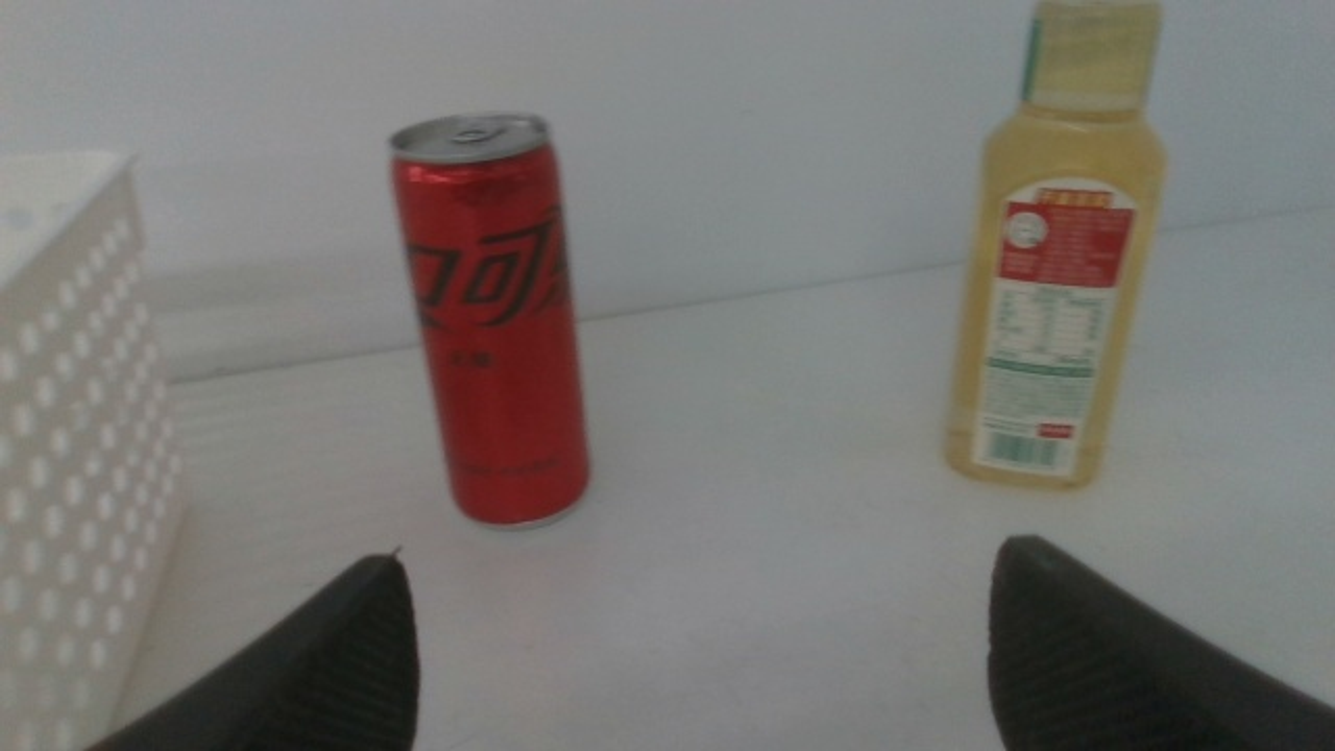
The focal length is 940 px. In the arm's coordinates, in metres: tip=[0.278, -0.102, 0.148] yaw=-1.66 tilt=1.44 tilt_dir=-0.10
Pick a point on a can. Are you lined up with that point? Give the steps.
Can: pixel (491, 318)
Where the gripper would land if it went straight down: below the image
Offset right in the image ≈ -0.061 m
Offset up in the image ≈ 0.203 m
Image right, in the arm's axes = (cos(yaw), sin(yaw)) = (cos(-1.66), sin(-1.66)) = (-0.089, -0.996)
Image up, in the arm's axes = (-sin(yaw), cos(yaw)) = (0.996, -0.089)
Move = offset right · image right + offset up · image up = -0.061 · (-0.089, -0.996) + 0.203 · (0.996, -0.089) = (0.208, 0.043) m
Target = tip + move = (0.278, -0.102) + (0.208, 0.043) = (0.486, -0.059) m
Length of the move = √(0.208² + 0.043²) = 0.212 m
Lined up (within 0.02 m)? 0.212 ≥ 0.02, so no
